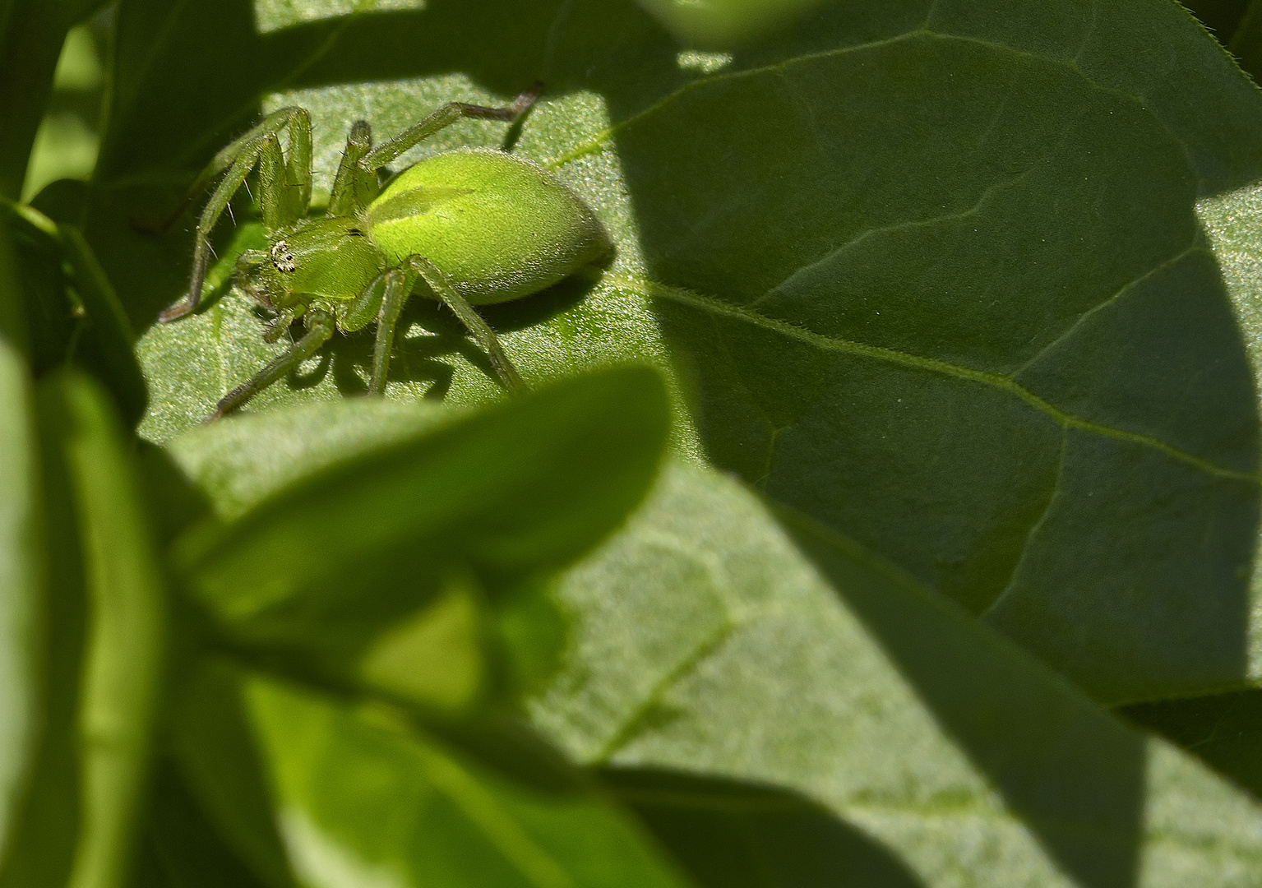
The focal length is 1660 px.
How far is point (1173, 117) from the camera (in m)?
0.082
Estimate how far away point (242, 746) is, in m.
0.056
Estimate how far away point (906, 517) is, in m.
0.080
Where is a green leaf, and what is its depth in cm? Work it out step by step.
Position in the image: (418, 531)
Edge pixels: (191, 588), (656, 467)
Apparent size = sqrt((656 - 191)^2 + (588 - 467)^2) = 480 px
True size ≈ 1.6 cm
Distance = focal length * true size / apparent size = 1660 * 1.6 / 480 = 5.5 cm
